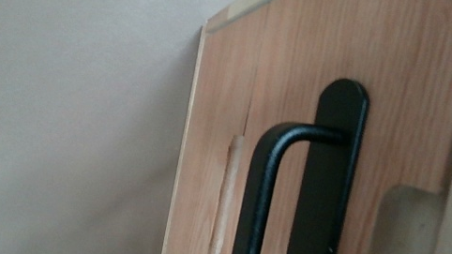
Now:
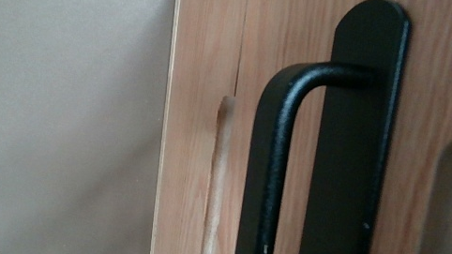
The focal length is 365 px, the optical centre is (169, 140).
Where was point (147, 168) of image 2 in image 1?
[162, 191]
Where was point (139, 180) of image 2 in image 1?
[154, 201]
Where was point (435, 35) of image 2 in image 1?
[383, 112]
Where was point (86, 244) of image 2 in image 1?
out of view
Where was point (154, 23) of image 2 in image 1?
[178, 63]
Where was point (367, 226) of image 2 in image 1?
[331, 250]
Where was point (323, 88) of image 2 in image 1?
[307, 142]
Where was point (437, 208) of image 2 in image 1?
[378, 239]
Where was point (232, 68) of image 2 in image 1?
[242, 112]
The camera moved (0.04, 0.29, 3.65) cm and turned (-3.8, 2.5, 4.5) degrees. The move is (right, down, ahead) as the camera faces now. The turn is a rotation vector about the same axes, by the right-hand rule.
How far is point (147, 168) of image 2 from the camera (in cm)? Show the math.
Match in image 1: (162, 191)
Lens distortion: small
With the camera's turn undone = (162, 191) rotated by (3.8, -2.5, -4.5) degrees = (149, 168)
Shift in x = 149 - 147 = 2 px, too small to triangulate
Depth by eye: about 35.7 cm
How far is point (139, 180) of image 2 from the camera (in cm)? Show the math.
Match in image 1: (154, 201)
Lens distortion: small
With the camera's turn undone = (154, 201) rotated by (3.8, -2.5, -4.5) degrees = (142, 178)
Shift in x = 142 - 139 = 3 px, too small to triangulate
Depth by eye: about 35.8 cm
